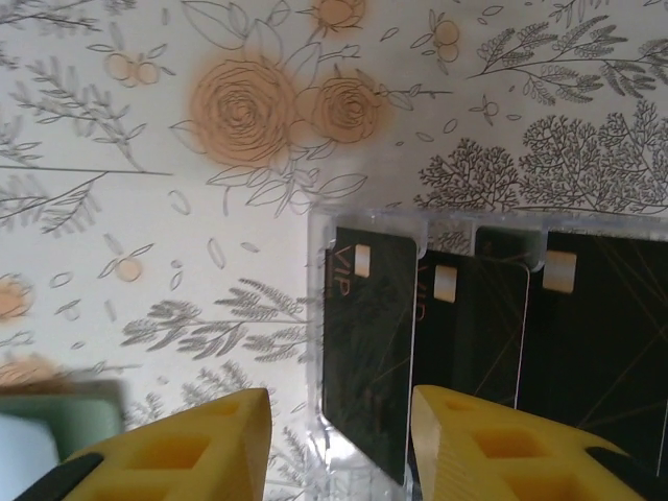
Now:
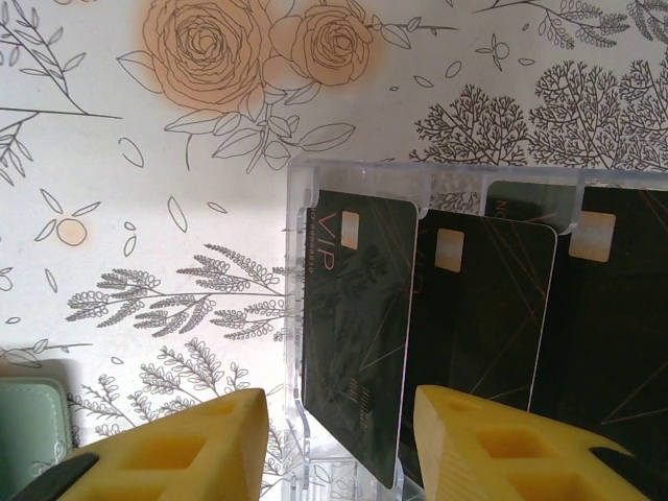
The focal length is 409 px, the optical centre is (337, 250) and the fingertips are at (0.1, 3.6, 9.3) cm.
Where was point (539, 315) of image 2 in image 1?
[518, 338]
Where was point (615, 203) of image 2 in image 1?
[575, 245]
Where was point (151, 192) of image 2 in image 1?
[195, 235]
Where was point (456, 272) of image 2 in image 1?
[451, 302]
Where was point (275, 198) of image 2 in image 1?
[298, 239]
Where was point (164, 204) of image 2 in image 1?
[205, 245]
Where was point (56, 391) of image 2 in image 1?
[111, 407]
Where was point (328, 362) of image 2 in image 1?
[346, 383]
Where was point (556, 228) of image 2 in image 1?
[529, 265]
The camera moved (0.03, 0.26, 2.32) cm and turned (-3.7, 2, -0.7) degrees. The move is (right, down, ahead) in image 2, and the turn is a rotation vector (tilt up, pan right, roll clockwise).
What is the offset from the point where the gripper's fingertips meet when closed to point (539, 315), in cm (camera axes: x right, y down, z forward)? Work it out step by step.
Match in image 1: (518, 338)
Lens distortion: small
Corrected for the turn = (518, 338) rotated by (3.7, -2, 0.7) degrees = (498, 312)
Parallax in x = 498 − 539 = -41 px
Pixels from centre = 498 − 337 = 161 px
Depth = (focal length × move right − pixels from centre × move ahead) ÷ parallax = (409 × 0.03 − 161 × 2.32) ÷ (-41) = (12.27 − 373.52) ÷ (-41) = -361.25 ÷ (-41) = 8.8 cm
Right of the camera = (x − centre x) × depth ÷ focal length = (539 − 337) × 8.8 ÷ 409 = 4.3 cm
Down from the camera = (y − centre y) × depth ÷ focal length = (315 − 250) × 8.8 ÷ 409 = 1.4 cm
Offset = (right, down, depth) − fingertips = (4.3, 1.4, 8.8) − (0.1, 3.6, 9.3) = (4.2, -2.2, -0.5) cm
Would the fingertips close on that exact spot? no
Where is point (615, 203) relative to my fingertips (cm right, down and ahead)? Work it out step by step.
Match in image 1: (575, 245)
Lens distortion: small
Corrected for the turn = (575, 245) rotated by (3.7, -2, 0.7) degrees = (557, 222)
Parallax in x = 557 − 615 = -58 px
Pixels from centre = 557 − 337 = 220 px
Depth = (focal length × move right − pixels from centre × move ahead) ÷ parallax = (409 × 0.03 − 220 × 2.32) ÷ (-58) = (12.27 − 510.4) ÷ (-58) = -498.13 ÷ (-58) = 8.6 cm
Right of the camera = (x − centre x) × depth ÷ focal length = (615 − 337) × 8.6 ÷ 409 = 5.8 cm
Down from the camera = (y − centre y) × depth ÷ focal length = (203 − 250) × 8.6 ÷ 409 = -1.0 cm
Offset = (right, down, depth) − fingertips = (5.8, -1.0, 8.6) − (0.1, 3.6, 9.3) = (5.7, -4.6, -0.7) cm
Would the fingertips close on that exact spot? no
